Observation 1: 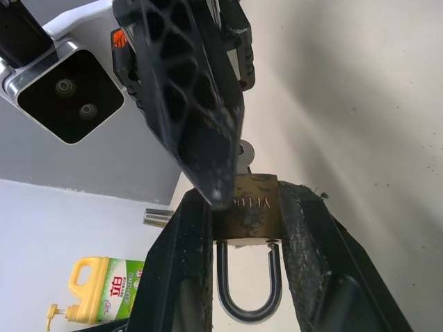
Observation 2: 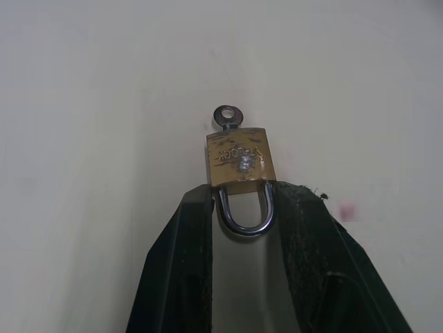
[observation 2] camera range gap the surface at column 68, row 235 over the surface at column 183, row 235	3 centimetres
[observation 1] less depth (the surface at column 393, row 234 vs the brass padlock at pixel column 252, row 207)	the brass padlock at pixel column 252, row 207
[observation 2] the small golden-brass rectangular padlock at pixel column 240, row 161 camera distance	10 centimetres
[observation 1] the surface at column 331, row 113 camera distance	20 centimetres
